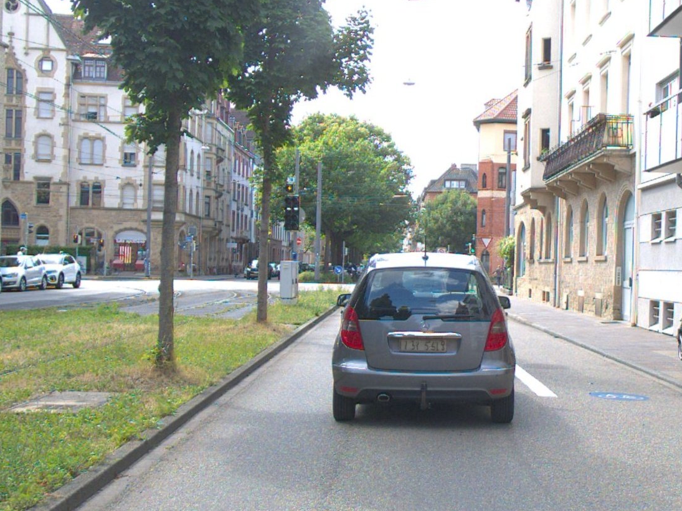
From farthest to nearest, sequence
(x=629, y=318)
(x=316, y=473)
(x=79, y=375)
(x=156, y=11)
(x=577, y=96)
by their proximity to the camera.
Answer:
(x=577, y=96) → (x=629, y=318) → (x=79, y=375) → (x=156, y=11) → (x=316, y=473)

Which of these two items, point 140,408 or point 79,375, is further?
point 79,375

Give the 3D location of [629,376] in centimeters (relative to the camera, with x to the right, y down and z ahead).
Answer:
(420, 169, 1436)

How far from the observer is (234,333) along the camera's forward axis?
64.5 feet

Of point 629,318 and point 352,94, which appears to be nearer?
point 352,94

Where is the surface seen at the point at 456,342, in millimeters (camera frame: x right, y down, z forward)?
(1038, 743, 8974)

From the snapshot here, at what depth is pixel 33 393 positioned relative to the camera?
35.4 ft

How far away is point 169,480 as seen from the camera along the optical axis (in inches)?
280

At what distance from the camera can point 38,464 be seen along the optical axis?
6.52 meters

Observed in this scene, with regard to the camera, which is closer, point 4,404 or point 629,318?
point 4,404

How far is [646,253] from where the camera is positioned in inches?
998

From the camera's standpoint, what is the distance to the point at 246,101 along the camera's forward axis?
20.6 m

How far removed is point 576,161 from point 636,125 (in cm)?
529

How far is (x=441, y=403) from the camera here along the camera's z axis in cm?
906

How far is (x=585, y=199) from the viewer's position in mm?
34269

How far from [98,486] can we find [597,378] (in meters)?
8.82

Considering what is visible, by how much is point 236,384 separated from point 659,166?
11659 millimetres

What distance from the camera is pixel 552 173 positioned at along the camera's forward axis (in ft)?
118

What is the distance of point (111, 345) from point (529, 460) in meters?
10.5

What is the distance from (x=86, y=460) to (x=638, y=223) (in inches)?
840

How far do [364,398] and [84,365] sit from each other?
5.64 metres

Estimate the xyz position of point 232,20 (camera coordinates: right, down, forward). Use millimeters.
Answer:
(-1346, -2778, 12692)

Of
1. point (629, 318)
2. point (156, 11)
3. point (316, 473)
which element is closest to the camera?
point (316, 473)
